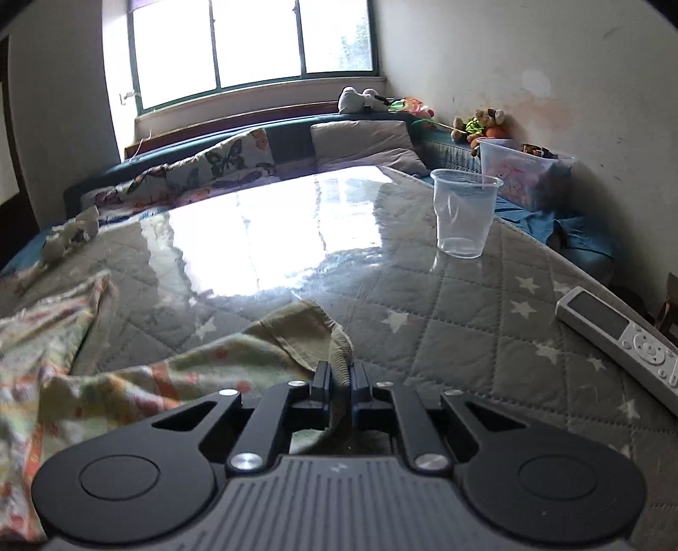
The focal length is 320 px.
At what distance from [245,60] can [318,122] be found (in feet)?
3.649

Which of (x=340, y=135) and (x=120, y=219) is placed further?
(x=340, y=135)

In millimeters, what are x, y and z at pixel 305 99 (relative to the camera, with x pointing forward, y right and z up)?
(2129, -266, 1525)

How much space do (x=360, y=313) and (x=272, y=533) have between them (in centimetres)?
19.3

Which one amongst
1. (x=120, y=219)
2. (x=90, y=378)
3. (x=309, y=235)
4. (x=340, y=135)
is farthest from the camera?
(x=340, y=135)

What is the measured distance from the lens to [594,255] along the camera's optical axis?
81.8 cm

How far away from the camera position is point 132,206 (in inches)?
54.29

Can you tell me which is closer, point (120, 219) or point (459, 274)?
point (459, 274)

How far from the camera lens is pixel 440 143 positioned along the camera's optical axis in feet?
5.381

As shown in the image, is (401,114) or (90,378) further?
(401,114)

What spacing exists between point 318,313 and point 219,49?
8.886 ft

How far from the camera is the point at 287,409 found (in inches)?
3.25

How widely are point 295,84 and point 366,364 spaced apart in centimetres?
254.5

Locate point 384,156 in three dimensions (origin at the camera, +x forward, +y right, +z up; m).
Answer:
(1.633, 0.256, 0.768)

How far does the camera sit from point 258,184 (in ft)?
4.940

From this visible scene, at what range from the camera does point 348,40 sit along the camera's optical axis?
2081mm

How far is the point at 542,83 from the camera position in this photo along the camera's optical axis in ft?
3.281

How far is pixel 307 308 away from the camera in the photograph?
204mm

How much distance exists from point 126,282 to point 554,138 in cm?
164.2

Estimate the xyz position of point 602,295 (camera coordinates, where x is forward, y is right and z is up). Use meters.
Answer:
(0.214, 0.242, -0.002)

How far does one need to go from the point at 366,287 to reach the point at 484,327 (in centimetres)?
9.9

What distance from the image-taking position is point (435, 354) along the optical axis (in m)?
0.188

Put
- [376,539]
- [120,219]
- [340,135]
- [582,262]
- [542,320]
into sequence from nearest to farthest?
[376,539], [542,320], [582,262], [120,219], [340,135]
